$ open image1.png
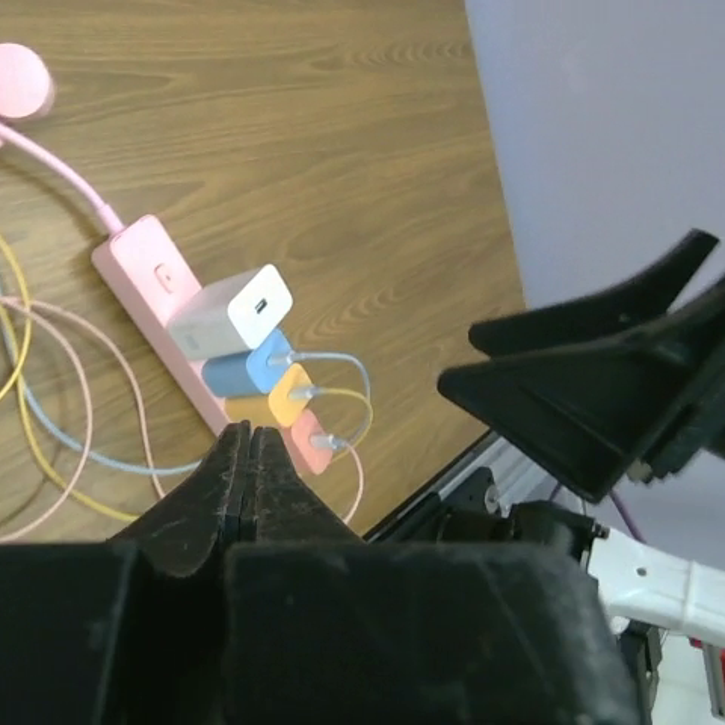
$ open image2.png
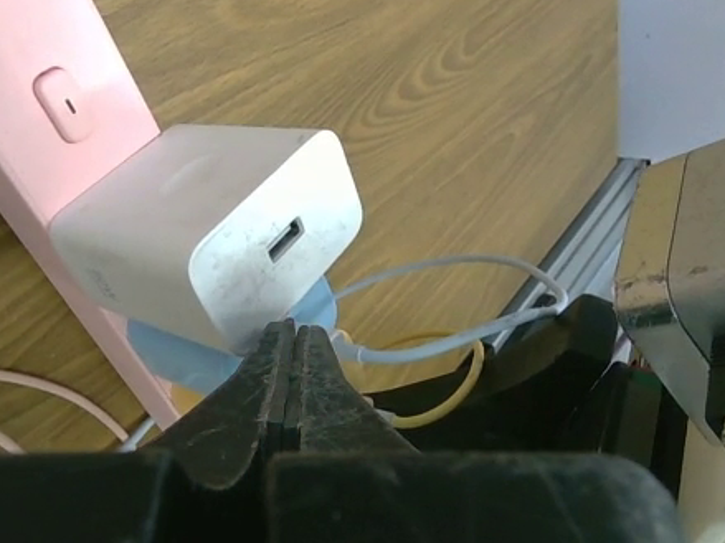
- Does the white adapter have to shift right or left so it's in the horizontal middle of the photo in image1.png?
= right
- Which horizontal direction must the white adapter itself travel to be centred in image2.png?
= right
